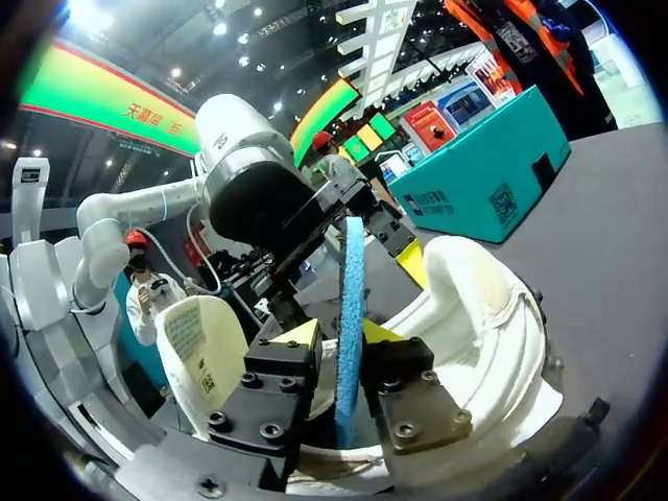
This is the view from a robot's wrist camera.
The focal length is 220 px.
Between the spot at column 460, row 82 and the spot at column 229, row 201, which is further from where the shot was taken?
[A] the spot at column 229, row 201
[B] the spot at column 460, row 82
[B]
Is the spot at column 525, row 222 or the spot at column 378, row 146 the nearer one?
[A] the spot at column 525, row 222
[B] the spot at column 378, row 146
[A]
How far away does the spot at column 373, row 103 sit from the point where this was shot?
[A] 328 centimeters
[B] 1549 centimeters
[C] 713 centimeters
[C]
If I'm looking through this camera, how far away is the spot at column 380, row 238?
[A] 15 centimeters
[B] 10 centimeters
[A]
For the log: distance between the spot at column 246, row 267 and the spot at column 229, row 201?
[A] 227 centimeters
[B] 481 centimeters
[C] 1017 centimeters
[A]
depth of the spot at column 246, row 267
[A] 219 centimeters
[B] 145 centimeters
[A]
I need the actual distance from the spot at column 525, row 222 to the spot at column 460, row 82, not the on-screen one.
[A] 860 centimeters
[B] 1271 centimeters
[A]
